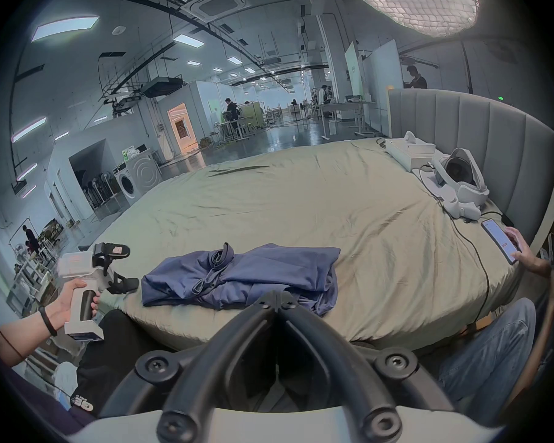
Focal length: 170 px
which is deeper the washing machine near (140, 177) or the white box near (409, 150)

The washing machine is farther.

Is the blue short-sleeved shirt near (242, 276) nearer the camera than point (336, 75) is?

yep

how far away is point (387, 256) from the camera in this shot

Around 29.3 cm.

